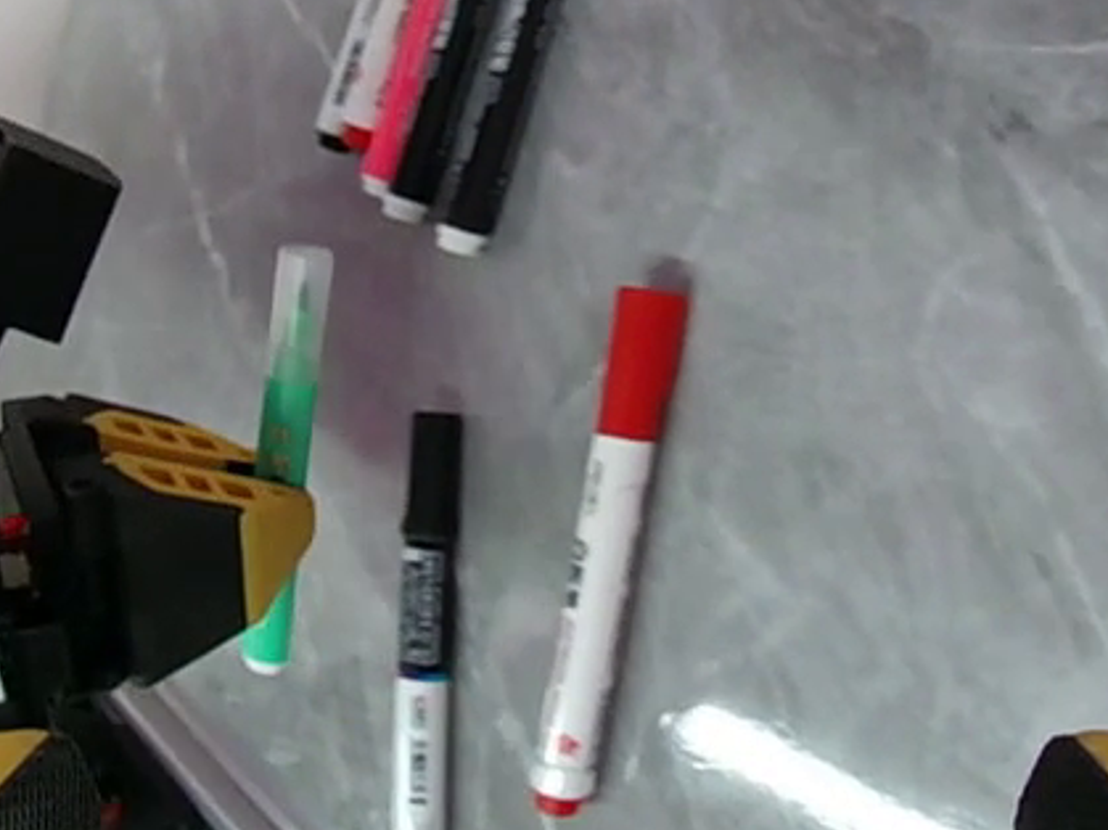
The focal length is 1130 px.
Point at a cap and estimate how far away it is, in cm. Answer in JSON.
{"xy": [643, 350], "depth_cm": 28.0}
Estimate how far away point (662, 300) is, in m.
0.28
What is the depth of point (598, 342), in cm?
30.6
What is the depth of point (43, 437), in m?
0.27
